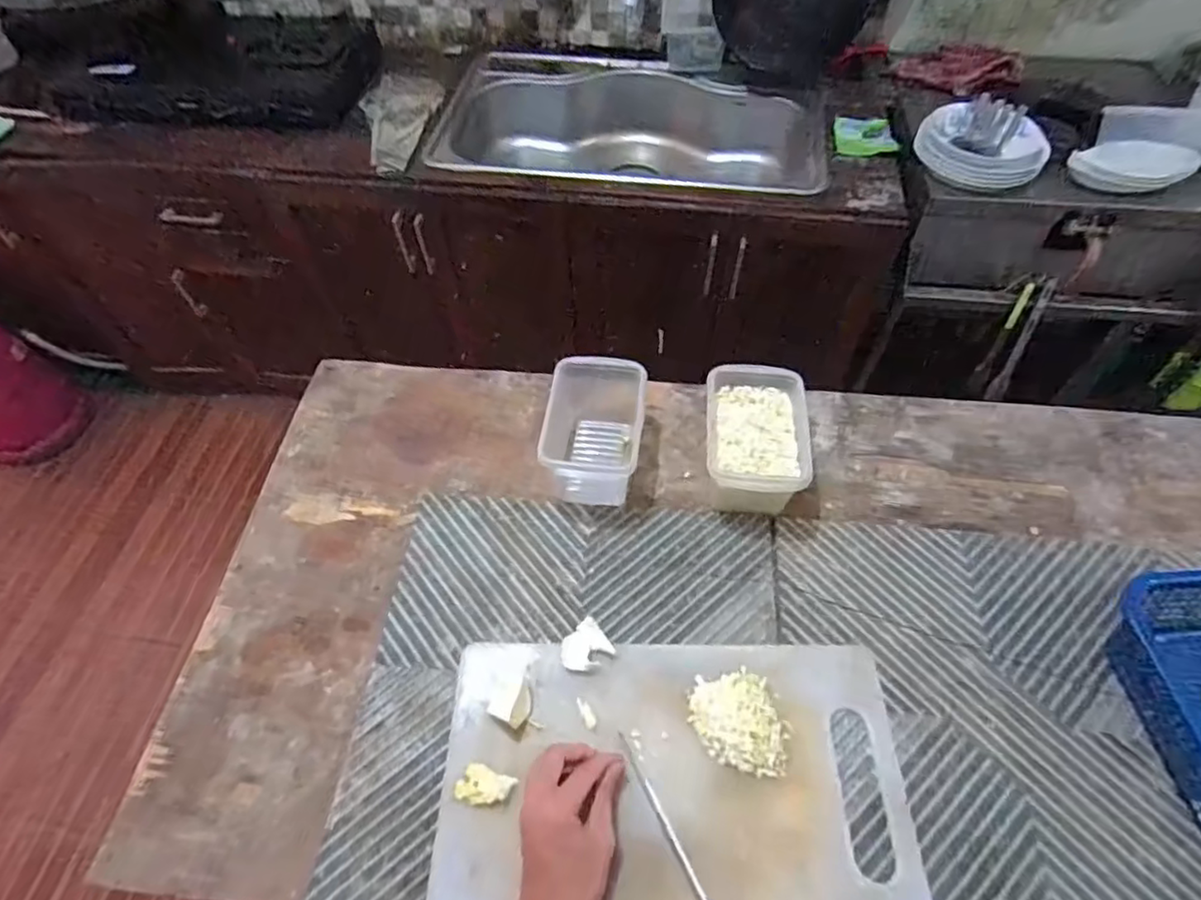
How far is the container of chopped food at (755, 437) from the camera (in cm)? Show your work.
Endpoints: (760, 365), (760, 513)
Actual size ≈ 16.5 cm
Apparent size = 513 - 365 = 148 px
Focal length ≈ 630 px
Depth = focal length * actual size / apparent size = 630 * 16.5 / 148 = 70.2 cm
